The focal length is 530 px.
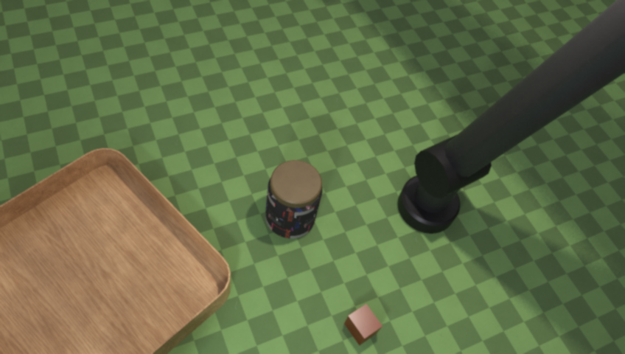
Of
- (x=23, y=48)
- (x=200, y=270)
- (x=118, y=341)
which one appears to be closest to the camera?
(x=118, y=341)

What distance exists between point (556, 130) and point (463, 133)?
1.371ft

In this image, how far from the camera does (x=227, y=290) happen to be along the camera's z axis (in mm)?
722

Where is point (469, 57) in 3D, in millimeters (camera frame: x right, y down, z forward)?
(321, -245, 1078)

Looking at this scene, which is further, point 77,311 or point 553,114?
point 77,311

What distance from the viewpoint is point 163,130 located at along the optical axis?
89.0cm

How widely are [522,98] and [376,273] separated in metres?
0.351

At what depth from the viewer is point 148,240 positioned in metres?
0.778

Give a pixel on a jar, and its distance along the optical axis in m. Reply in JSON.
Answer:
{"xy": [292, 198], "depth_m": 0.722}

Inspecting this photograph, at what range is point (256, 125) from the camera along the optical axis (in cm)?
91.9

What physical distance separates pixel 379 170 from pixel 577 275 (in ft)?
1.163

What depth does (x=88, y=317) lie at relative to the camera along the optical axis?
708 mm

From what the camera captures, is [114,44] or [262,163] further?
[114,44]

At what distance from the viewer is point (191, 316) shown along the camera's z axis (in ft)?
2.381

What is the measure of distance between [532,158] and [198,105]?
23.91 inches

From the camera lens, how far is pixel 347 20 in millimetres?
1095

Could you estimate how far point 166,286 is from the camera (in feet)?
2.441

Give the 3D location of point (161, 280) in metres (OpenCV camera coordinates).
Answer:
(-0.215, 0.147, 0.747)

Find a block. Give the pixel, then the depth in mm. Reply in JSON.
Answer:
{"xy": [362, 324], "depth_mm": 714}
